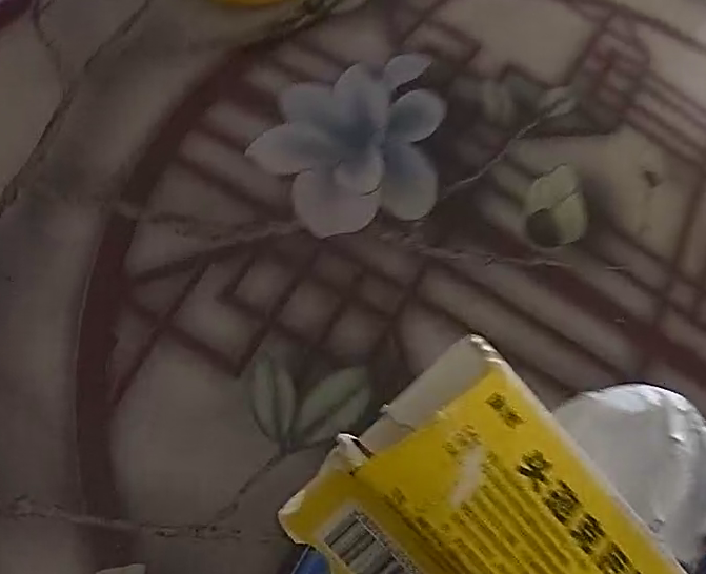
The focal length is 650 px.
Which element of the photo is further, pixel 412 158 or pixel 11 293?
pixel 412 158

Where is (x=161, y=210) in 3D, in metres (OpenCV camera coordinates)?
(-0.065, -0.027, 0.211)

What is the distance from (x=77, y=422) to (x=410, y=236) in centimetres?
12.4

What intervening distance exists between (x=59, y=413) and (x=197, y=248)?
0.221ft

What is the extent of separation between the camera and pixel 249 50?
249mm

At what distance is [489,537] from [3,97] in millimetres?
234

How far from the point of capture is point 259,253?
0.689 feet

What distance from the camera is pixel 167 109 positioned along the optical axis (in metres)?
0.230

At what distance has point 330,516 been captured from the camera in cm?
16.5

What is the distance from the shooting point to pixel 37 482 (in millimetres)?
167

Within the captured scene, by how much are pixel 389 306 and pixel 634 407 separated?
85mm

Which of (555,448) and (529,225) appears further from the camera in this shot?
(529,225)

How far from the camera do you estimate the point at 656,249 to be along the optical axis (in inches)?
9.56

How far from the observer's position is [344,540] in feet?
0.537

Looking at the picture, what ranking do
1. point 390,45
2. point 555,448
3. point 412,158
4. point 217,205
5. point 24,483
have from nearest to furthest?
point 555,448, point 24,483, point 217,205, point 412,158, point 390,45

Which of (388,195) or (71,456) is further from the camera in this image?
(388,195)

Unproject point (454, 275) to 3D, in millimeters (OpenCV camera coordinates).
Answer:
(34, -4, 219)

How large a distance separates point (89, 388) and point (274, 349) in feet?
0.191

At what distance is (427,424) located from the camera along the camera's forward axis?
5.48 inches

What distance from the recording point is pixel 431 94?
10.04 inches

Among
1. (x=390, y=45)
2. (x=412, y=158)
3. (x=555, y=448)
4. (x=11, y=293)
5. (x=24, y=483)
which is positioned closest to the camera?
(x=555, y=448)

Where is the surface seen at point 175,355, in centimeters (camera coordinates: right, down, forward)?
(-5.4, 1.9, 19.0)

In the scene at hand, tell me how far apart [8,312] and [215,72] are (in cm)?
11.7
